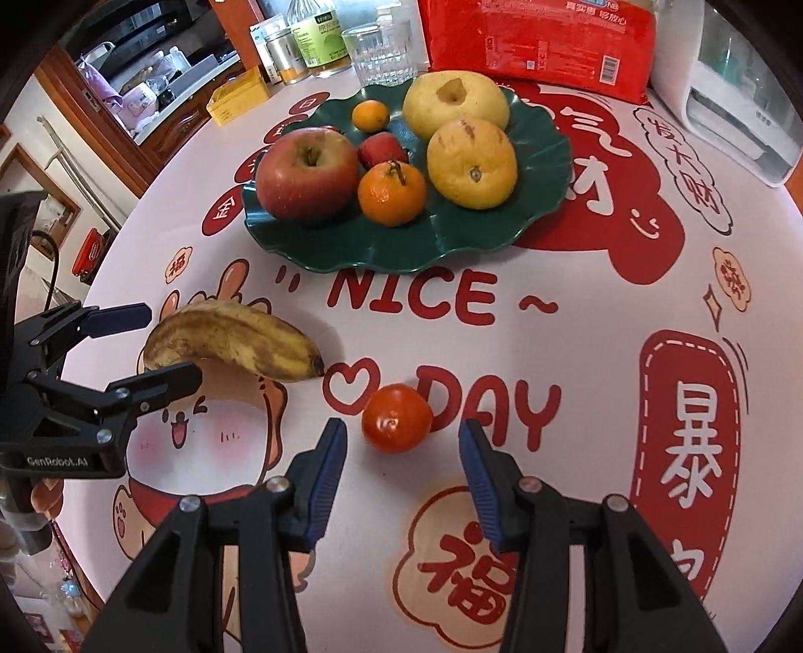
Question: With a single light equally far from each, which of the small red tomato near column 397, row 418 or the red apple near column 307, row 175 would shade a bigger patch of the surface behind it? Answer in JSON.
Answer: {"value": "the red apple"}

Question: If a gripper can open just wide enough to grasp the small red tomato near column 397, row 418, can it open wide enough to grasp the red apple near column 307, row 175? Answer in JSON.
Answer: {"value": "no"}

